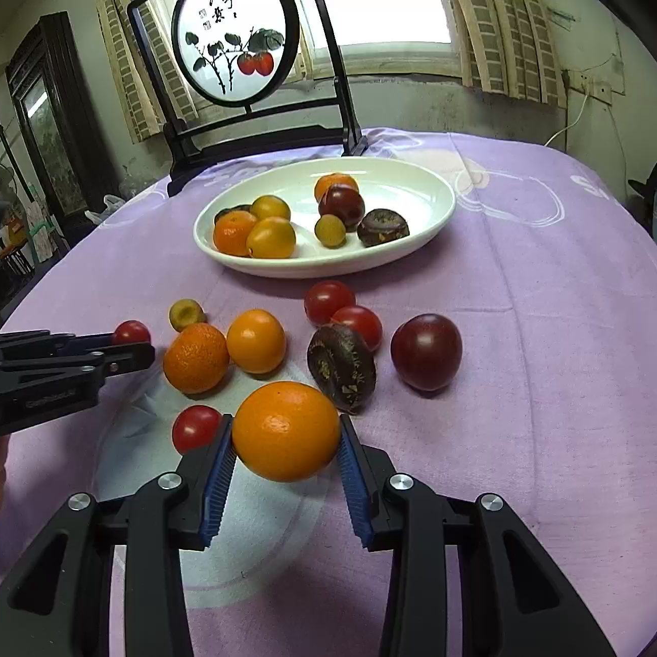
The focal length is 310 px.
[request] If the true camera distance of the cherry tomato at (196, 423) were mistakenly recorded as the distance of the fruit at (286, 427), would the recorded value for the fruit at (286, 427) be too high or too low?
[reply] too high
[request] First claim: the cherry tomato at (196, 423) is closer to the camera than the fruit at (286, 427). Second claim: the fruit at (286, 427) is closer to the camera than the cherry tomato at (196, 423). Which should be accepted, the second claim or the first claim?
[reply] the second claim
